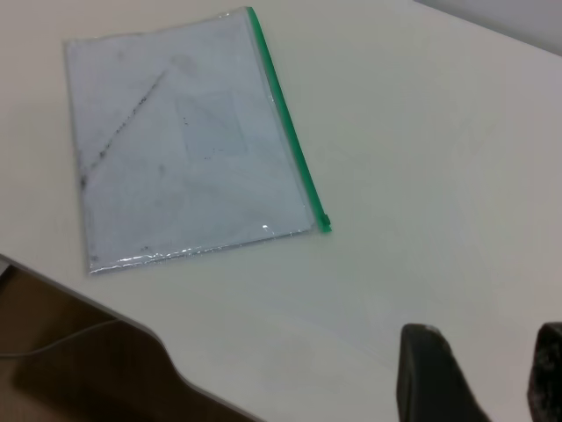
Looking through the camera, the spot at (226, 159) is about 55.7 centimetres away.
Looking through the camera, the whole bag @ (184, 141) is about 56.3 centimetres away.
Looking through the camera, the spot at (192, 176) is about 54.2 centimetres away.
Looking through the camera, the spot at (283, 45) is about 65.3 centimetres away.
Looking through the camera, the spot at (437, 393) is about 9.4 centimetres away.
Looking through the camera, the spot at (382, 310) is about 48.8 centimetres away.
The camera's distance to the spot at (209, 354) comes out to 45.3 centimetres.
Measured in 3D, the distance from the spot at (382, 310) to the spot at (160, 128) is 29.5 centimetres.
